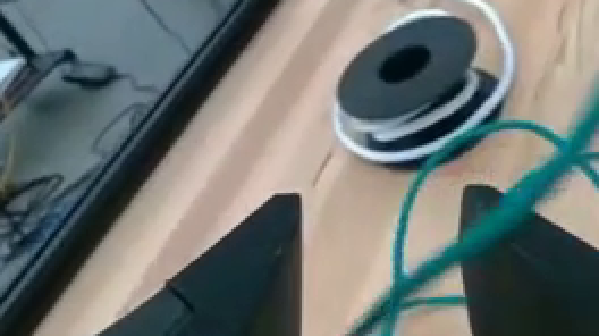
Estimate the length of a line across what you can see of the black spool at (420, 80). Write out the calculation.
Physical span ≈ 5.9 cm
Edges: (349, 117), (472, 55)
Apparent span = √((472 - 349)² + (117 - 55)²) = 138 px
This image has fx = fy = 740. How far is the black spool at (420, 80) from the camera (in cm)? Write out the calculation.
Depth = focal length · physical span / apparent span = 740 · 5.9 / 138 = 31.6 cm
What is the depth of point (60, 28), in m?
3.486
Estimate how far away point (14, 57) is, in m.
2.996
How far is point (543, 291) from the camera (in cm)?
7.5
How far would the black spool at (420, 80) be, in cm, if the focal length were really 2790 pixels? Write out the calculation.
Depth = focal length · physical span / apparent span = 2790 · 5.9 / 138 = 119.3 cm
